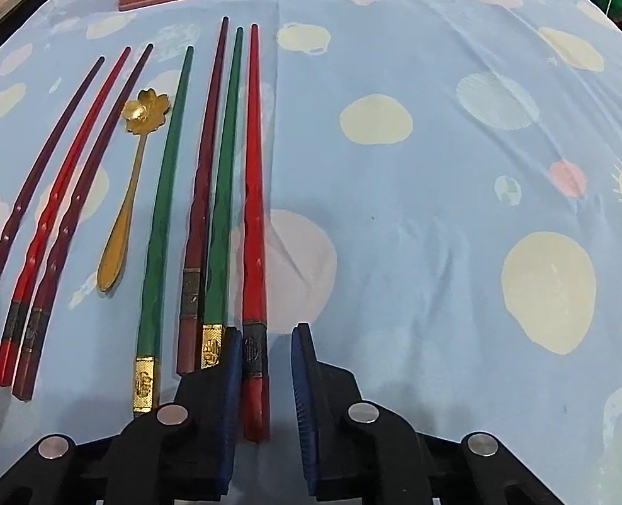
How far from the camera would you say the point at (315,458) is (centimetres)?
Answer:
7.0
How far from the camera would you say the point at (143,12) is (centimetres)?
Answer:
26.5
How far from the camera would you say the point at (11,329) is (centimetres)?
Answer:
13.2
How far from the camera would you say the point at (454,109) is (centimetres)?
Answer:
17.4
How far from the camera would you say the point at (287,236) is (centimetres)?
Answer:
14.7
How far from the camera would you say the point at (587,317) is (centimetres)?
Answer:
11.9
